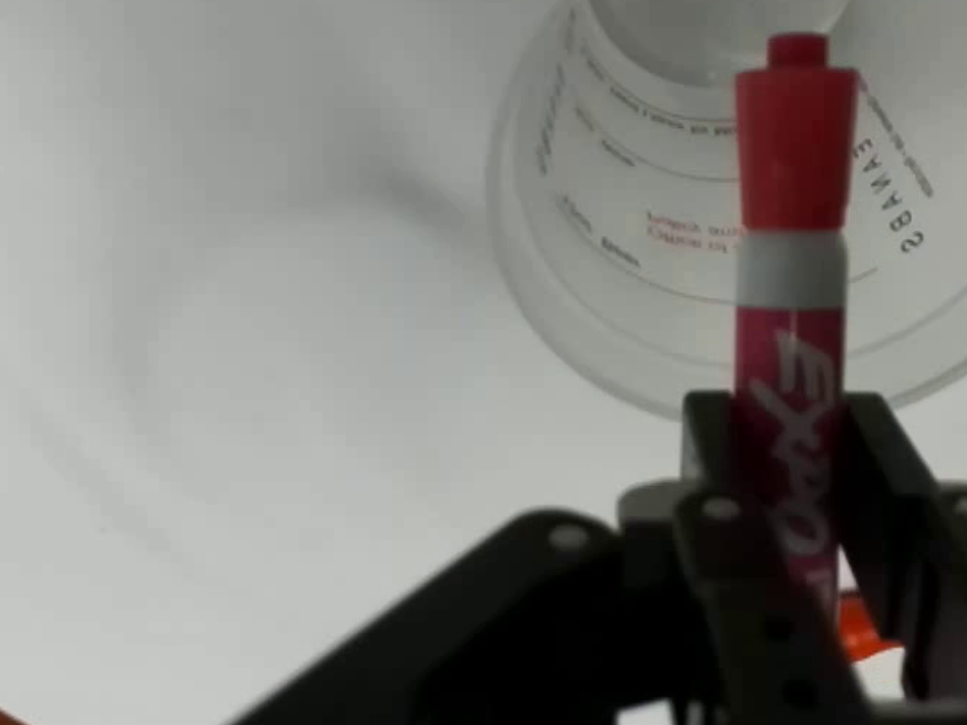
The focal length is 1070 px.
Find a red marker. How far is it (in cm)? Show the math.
Pixel: (795, 98)
Endpoints: (736, 321), (843, 326)
Size in the image = √((843 - 736)² + (326 - 321)²) = 107 px
True size ≈ 1.5 cm
Distance from the camera = focal length × true size / size in the image = 1070 × 1.5 / 107 = 15.0 cm
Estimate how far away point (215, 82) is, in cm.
26.4
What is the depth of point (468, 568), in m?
0.114
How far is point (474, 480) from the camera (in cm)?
35.2
